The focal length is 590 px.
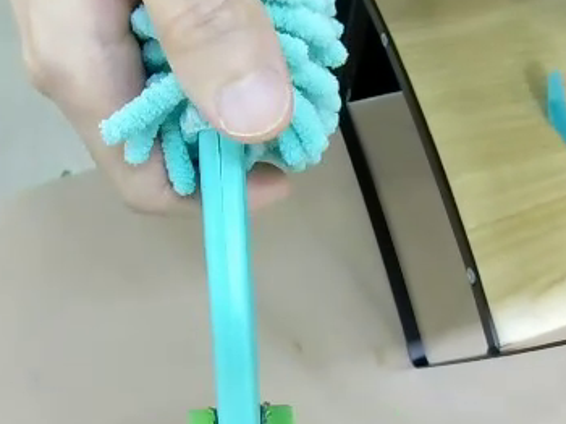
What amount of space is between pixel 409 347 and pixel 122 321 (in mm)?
206

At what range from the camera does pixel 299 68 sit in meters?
0.134

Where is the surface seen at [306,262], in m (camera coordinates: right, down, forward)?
(0.017, 0.036, 0.420)

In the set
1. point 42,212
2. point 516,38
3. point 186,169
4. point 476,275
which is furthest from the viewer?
point 42,212

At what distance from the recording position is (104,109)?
0.130m

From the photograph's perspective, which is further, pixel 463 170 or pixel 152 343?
pixel 152 343

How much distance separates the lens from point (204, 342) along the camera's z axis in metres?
0.403

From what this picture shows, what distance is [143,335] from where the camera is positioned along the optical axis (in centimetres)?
40.3

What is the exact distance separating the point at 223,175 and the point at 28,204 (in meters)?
0.355

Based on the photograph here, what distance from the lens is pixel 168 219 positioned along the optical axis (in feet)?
1.404

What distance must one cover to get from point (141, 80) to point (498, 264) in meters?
0.190

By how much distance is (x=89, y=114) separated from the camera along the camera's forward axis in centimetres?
13.0

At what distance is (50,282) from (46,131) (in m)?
1.139

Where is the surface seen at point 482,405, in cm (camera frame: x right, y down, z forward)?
(14.7, 13.4, 39.3)

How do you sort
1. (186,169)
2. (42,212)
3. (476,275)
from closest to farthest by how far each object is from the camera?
(186,169) → (476,275) → (42,212)

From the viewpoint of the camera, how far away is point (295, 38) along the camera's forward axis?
0.436 ft

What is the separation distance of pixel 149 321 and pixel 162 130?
0.299 meters

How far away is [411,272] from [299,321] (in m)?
0.089

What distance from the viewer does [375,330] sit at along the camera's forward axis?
407mm

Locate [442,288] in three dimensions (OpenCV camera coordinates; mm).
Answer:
(117, 54, 417)

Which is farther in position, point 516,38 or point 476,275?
point 516,38

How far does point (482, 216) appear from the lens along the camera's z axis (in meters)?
0.265
